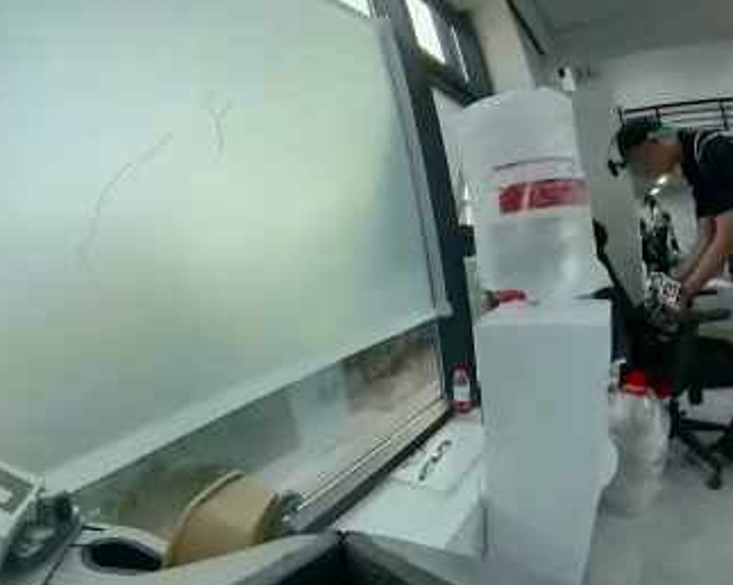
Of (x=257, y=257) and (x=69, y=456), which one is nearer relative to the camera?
(x=69, y=456)

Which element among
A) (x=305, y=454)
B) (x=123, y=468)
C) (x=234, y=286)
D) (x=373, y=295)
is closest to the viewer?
(x=123, y=468)

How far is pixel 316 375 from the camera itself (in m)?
0.90

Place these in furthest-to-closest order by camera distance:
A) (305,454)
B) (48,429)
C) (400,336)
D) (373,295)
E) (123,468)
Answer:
(400,336)
(373,295)
(305,454)
(123,468)
(48,429)

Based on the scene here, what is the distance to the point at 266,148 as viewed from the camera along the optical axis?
0.82 metres

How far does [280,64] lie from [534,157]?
706 mm

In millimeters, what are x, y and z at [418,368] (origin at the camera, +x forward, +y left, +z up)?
(1294, -205, -290)

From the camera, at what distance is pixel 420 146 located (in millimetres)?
1303

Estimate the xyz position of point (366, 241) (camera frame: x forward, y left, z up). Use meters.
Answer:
(1.079, -0.001, 0.159)

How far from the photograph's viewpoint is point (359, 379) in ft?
3.40

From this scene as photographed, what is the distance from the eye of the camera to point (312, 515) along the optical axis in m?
0.73

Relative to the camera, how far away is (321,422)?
89.6 centimetres

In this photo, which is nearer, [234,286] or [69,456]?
[69,456]

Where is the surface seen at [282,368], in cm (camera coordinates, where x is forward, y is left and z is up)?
(78.7, 20.1, -17.9)

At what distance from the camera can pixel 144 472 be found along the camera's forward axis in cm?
52.8

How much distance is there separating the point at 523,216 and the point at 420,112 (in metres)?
0.85

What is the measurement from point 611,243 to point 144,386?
2.13 meters

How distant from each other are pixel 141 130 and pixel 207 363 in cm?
49.4

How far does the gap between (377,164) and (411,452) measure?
975 millimetres

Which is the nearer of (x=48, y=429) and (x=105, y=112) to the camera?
(x=48, y=429)

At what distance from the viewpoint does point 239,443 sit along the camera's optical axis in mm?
700

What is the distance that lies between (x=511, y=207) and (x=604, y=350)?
335 mm

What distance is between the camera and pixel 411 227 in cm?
129.2
